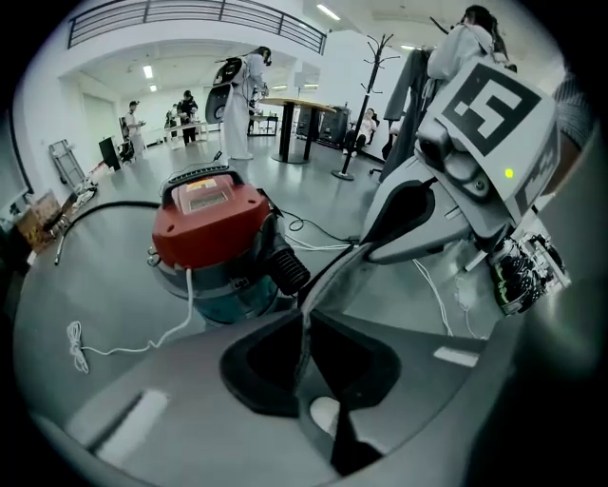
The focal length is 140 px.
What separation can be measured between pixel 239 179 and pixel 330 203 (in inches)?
39.23

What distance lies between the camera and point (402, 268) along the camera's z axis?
0.753 meters

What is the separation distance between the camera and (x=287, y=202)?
1.046 meters

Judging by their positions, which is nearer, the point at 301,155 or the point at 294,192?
the point at 294,192

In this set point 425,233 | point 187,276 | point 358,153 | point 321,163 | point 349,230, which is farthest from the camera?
point 358,153

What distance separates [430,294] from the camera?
2.114 ft

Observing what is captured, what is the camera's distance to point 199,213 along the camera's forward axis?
0.173 m

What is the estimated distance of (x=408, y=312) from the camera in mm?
563

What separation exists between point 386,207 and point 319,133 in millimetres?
4470

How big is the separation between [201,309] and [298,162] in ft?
6.477

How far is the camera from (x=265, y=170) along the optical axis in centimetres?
144.9

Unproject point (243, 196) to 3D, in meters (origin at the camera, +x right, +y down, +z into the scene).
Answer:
(-0.097, -0.073, 0.216)

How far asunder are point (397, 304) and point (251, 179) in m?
1.463

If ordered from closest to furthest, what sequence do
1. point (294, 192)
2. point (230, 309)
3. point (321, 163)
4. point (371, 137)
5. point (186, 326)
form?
point (230, 309), point (186, 326), point (294, 192), point (321, 163), point (371, 137)

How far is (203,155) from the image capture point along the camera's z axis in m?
1.710

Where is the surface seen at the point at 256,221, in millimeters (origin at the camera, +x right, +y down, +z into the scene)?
(-70, -31, 207)

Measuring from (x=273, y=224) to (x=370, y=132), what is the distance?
13.485 feet

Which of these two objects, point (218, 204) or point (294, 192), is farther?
point (294, 192)

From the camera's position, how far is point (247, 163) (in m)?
1.573

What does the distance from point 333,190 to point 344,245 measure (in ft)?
2.469

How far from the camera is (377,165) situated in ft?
9.382

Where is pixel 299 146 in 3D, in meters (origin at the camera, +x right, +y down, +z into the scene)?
(-0.094, -2.079, 2.768)

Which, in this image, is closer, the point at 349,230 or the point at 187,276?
the point at 187,276
